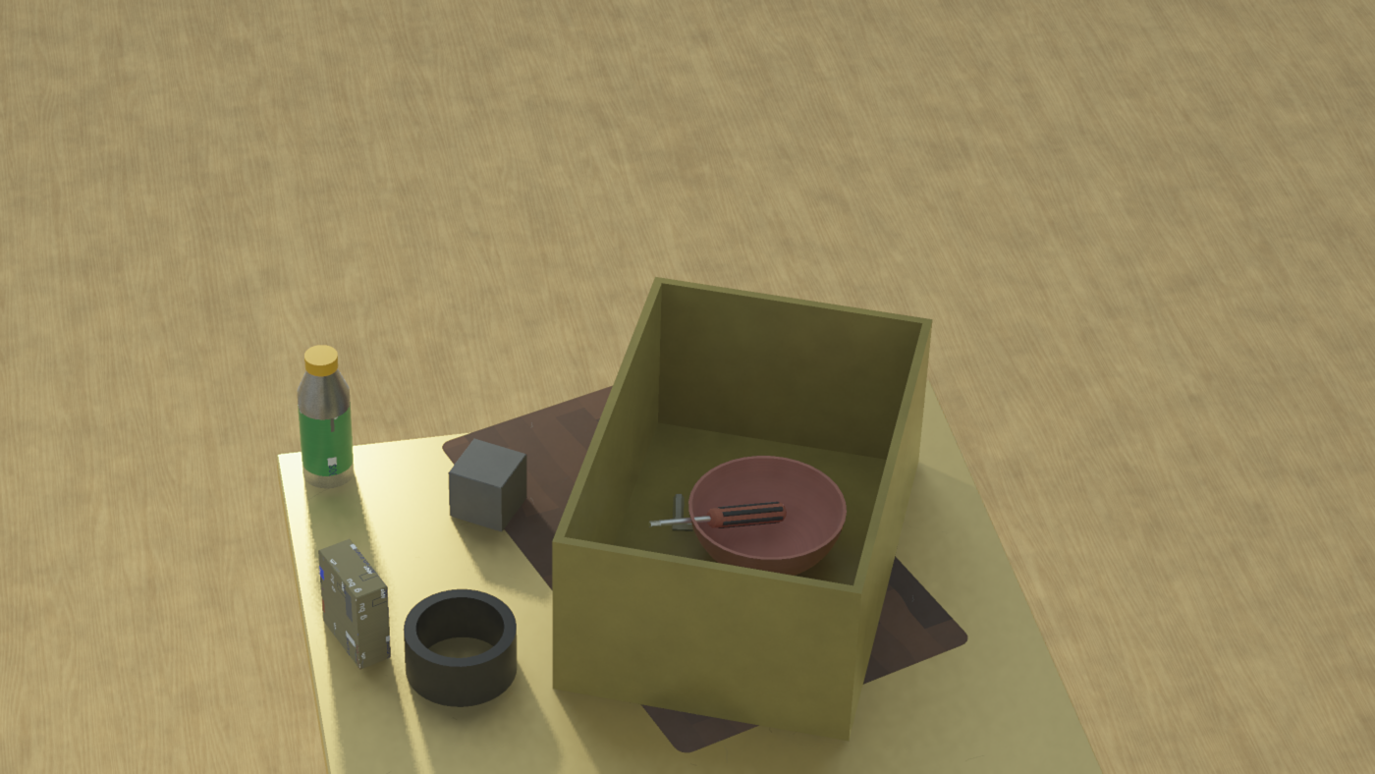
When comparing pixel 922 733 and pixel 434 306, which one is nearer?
pixel 922 733

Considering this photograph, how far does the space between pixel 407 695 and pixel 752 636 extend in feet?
1.021

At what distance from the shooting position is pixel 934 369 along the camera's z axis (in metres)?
4.268

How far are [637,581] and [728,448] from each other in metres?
0.377

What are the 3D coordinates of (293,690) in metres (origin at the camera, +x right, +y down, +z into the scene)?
(-0.496, 0.381, 3.725)

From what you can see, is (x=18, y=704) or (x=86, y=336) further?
(x=86, y=336)

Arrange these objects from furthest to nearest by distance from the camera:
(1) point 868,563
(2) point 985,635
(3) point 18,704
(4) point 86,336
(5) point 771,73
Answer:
(5) point 771,73
(4) point 86,336
(3) point 18,704
(2) point 985,635
(1) point 868,563

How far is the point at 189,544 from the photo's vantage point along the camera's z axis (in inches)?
154.80

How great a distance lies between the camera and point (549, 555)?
2692 mm

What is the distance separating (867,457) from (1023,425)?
139.9cm

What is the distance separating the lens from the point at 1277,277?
4.466 metres

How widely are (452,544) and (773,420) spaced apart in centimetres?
33.4

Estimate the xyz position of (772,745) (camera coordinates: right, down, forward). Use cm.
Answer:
(7.2, 30.4, 251.3)

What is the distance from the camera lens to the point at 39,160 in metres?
4.619

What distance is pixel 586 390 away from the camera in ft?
13.810

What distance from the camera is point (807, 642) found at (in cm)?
245.9

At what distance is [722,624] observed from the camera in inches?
97.12

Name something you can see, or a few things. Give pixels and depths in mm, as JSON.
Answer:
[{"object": "bottle", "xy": [325, 420], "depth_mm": 2706}, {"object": "hex key", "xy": [680, 514], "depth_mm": 2723}]
